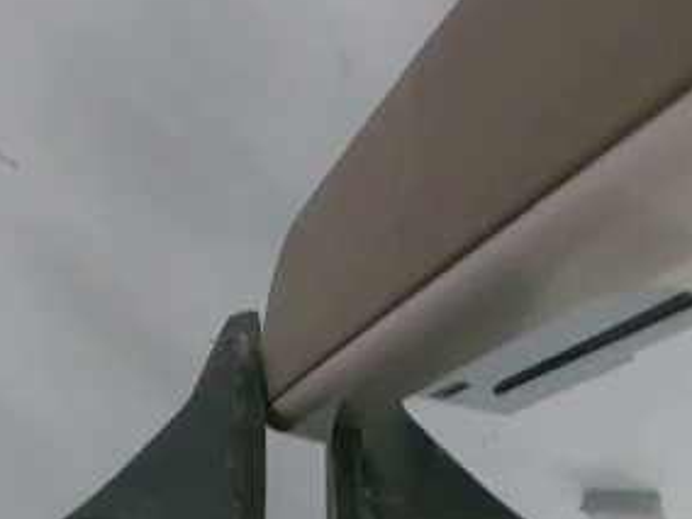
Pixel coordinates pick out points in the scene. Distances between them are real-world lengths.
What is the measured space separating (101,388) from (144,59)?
8.8 cm

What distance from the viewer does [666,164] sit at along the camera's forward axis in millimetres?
65

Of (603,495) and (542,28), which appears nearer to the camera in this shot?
(603,495)

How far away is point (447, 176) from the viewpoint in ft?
0.277

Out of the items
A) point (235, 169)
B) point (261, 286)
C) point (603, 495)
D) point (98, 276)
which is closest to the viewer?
point (603, 495)

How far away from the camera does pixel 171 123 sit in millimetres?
215

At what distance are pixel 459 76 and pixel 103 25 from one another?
151mm

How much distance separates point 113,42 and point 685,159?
17.5cm

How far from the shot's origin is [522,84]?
0.075 meters

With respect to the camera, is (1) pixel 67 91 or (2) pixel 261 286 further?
(1) pixel 67 91

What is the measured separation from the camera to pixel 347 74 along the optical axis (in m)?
0.193

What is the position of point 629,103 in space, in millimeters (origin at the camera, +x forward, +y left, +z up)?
(63, -19, 10)

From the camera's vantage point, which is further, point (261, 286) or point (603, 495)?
point (261, 286)

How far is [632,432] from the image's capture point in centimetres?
19.2

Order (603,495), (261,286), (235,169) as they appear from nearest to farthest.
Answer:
(603,495) → (261,286) → (235,169)

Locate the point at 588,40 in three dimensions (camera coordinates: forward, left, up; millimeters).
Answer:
(68, -18, 16)

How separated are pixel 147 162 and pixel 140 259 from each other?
0.082 feet

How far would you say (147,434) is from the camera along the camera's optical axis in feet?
0.257

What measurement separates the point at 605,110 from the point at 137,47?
16.6 cm

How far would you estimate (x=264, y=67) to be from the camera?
0.201 meters

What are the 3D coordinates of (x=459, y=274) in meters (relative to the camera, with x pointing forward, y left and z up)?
(0.080, -0.010, -0.001)

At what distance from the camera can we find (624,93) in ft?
0.208
